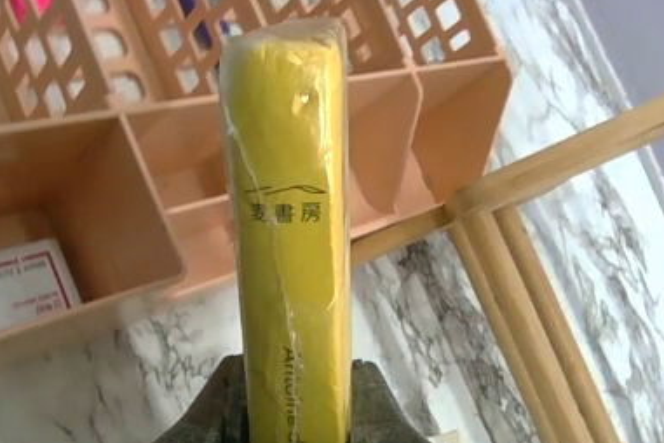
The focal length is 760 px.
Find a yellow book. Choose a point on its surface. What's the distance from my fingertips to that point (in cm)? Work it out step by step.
Where the fingertips would meet: pixel (308, 375), depth ≈ 14.9 cm
Yellow book: pixel (283, 89), depth ≈ 8.6 cm
Forward = object depth − fingertip depth = 8.6 − 14.9 = -6.3 cm
Right of the fingertips ≈ -0.1 cm
Down from the fingertips ≈ -4.0 cm
Straight-line distance = √(forward² + right² + down²) = √((-6.3)² + (-0.1)² + (-4.0)²) = 7.5 cm
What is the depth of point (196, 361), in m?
0.350
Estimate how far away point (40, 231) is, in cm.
30.8
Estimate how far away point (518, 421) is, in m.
0.473
